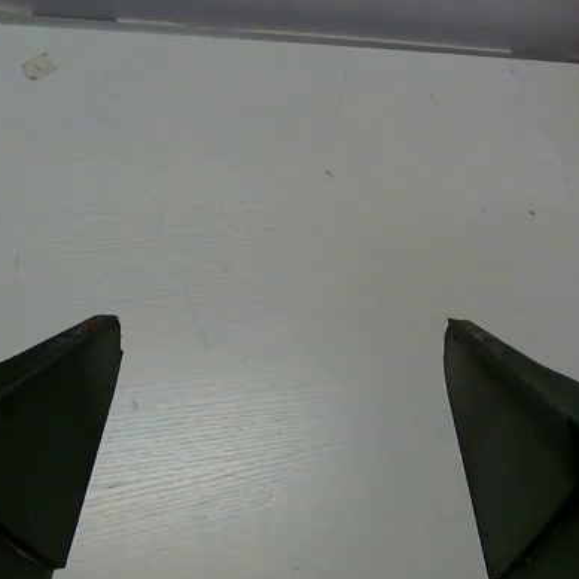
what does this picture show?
An open dark gripper over a mostly bare, pale surface with a few bits of debris on it.
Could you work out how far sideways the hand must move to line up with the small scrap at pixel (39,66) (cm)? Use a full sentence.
The left/right gap between the gripper fingers and the small scrap at pixel (39,66) measures 21.9cm left.
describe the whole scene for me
A pale, faintly grained surface fills most of the view, with dark gripper fingers open at the left and right edges and nothing between them but small specks. A small beige scrap lies near the top left corner. A greyish strip runs along the top edge.
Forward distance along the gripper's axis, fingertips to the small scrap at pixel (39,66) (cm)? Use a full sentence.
Along the gripper's pointing direction, the small scrap at pixel (39,66) lies ahead of the fingertips by 36.2cm.
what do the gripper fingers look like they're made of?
dark plastic or rubber, by the look
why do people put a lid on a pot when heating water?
It keeps heat and steam in, so the water boils sooner.
